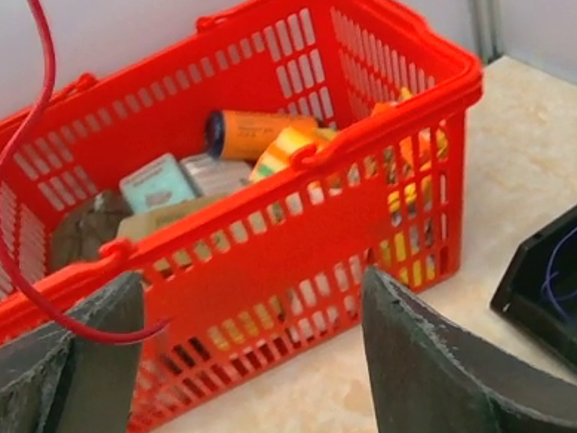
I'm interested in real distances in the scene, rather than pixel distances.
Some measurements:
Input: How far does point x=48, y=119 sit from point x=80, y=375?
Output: 59.3 centimetres
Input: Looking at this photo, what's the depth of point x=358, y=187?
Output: 45.4 centimetres
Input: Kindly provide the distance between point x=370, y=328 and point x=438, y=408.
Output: 5.3 centimetres
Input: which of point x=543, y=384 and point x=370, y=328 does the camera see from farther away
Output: point x=370, y=328
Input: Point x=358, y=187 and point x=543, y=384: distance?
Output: 37.5 centimetres
